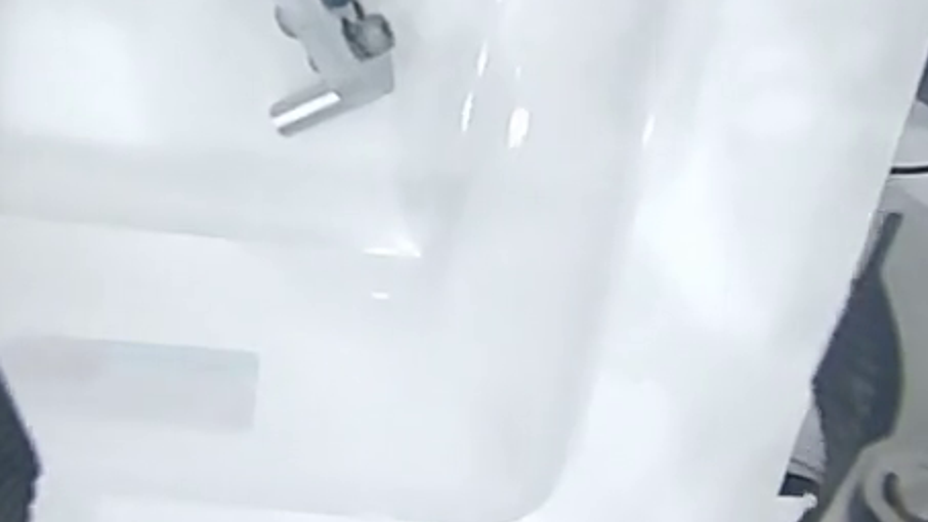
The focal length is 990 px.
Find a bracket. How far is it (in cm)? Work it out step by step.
Location: (324, 31)
Opposite edges: (292, 37), (395, 35)
Size in pixels = sqrt((395 - 292)^2 + (37 - 35)^2) = 103 px
True size: about 2.6 cm
Distance = focal length * true size / size in pixels = 990 * 2.6 / 103 = 25.0 cm
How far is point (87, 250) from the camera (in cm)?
27.3
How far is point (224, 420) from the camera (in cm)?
29.7
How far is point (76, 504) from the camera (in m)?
0.304
